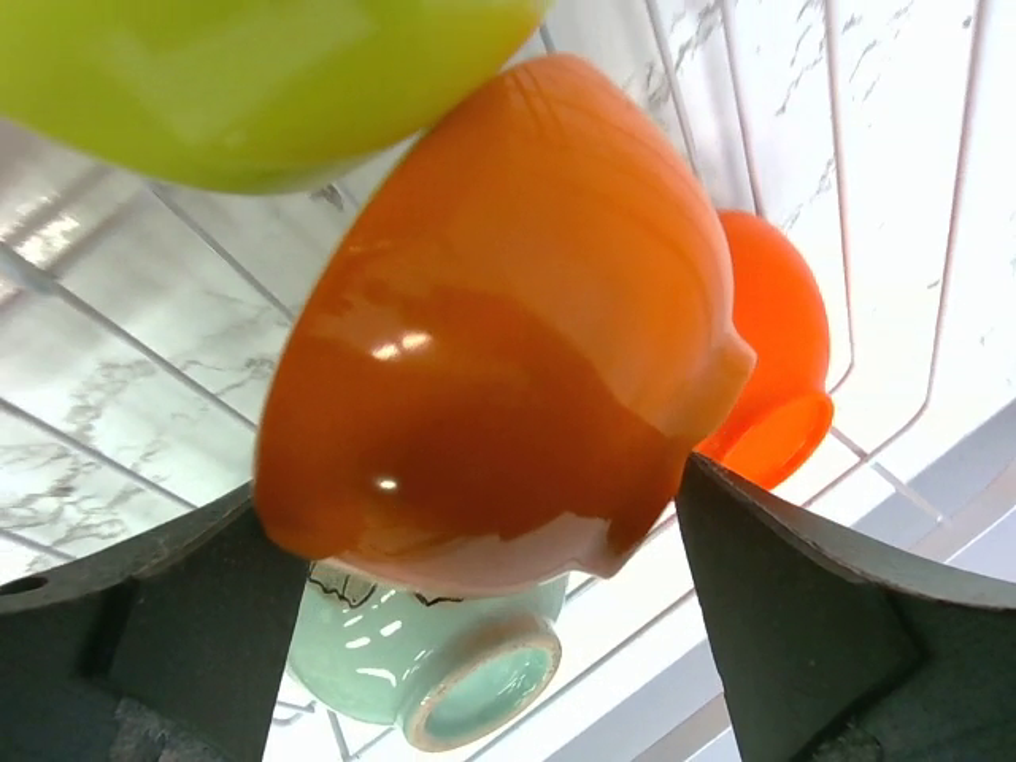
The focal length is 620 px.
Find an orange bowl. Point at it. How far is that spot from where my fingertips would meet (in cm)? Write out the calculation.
Where the fingertips would meet: at (497, 469), depth ≈ 14.9 cm
Orange bowl: at (513, 356), depth ≈ 9.5 cm
Ahead = object depth − fingertip depth = 9.5 − 14.9 = -5.4 cm
Right of the fingertips ≈ 0.3 cm
Down from the fingertips ≈ -2.5 cm
Straight-line distance = √(ahead² + right² + down²) = √((-5.4)² + 0.3² + (-2.5)²) = 6.0 cm
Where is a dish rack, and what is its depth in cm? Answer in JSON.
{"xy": [138, 357], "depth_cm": 17.0}
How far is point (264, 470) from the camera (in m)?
0.094
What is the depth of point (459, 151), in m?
0.093
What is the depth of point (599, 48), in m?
0.177
